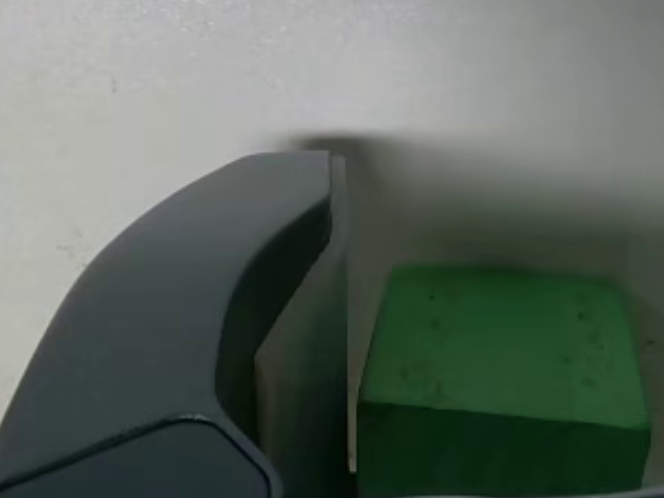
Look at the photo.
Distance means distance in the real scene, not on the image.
The direct distance between pixel <388, 56> and pixel <642, 36> works out to 3.7 centimeters.
Between pixel <472, 202> and pixel <627, 397>, the one closer to the camera is pixel <627, 397>.
Of pixel <642, 36> and pixel <3, 326>, nearest the camera position is pixel <642, 36>.
Along the camera's viewing axis, pixel <388, 56> is 13.4 centimeters out.
A straight line from pixel <3, 326> to pixel <496, 461> would be 10.8 centimeters long.
From where the picture was taken, pixel <496, 461> is about 11.6 centimeters away.
The 3D distance between pixel <627, 397> and pixel <472, 202> comes to 4.3 centimeters.
